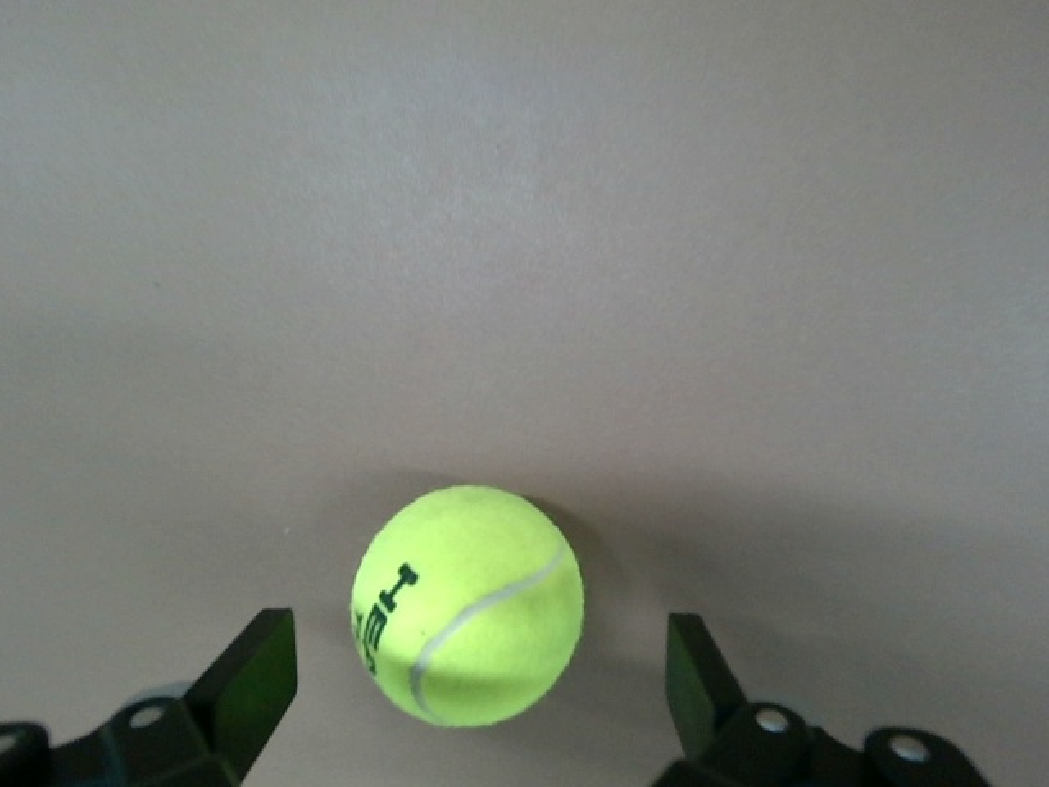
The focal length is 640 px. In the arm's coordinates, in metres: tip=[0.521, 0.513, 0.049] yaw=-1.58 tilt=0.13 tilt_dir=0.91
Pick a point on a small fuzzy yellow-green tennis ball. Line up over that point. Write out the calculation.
Small fuzzy yellow-green tennis ball: at (467, 604)
Going straight down, the gripper lands at: (486, 627)
Error right in the image ≈ -0.002 m
Error up in the image ≈ 0.010 m
Image right, in the arm's axes = (cos(yaw), sin(yaw)) = (cos(-1.58), sin(-1.58)) = (-0.009, -1.000)
Image up, in the arm's axes = (-sin(yaw), cos(yaw)) = (1.000, -0.009)
Move = error right × image right + error up × image up = -0.002 × (-0.009, -1.000) + 0.010 × (1.000, -0.009) = (0.010, 0.002) m
Target = tip + move = (0.521, 0.513) + (0.010, 0.002) = (0.531, 0.515) m
Length of the move = √(0.010² + 0.002²) = 0.010 m
Already lined up (within 0.02 m)? 0.010 < 0.02, so yes
